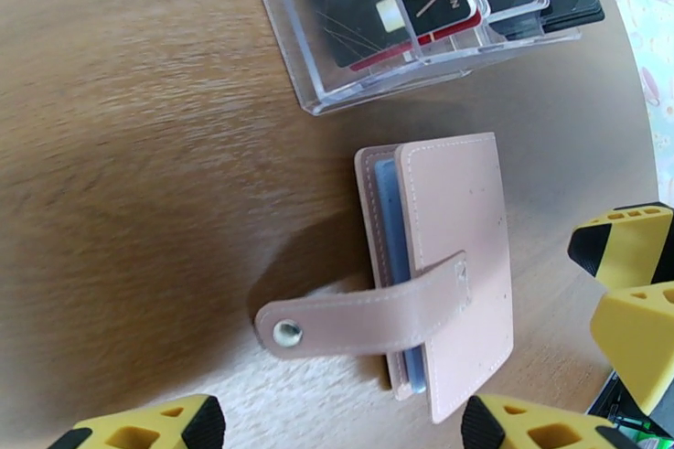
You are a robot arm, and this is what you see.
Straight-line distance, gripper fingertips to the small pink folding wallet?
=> 4.3 cm
